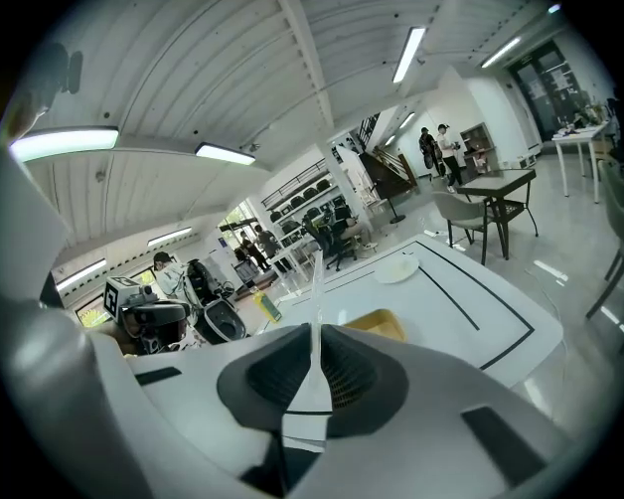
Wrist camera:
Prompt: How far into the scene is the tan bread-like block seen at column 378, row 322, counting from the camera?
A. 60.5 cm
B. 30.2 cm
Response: B.

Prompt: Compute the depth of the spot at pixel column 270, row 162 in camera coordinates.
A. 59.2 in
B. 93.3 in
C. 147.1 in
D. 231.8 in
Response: C.

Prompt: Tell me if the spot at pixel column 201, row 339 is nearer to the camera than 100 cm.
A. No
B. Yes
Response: A.

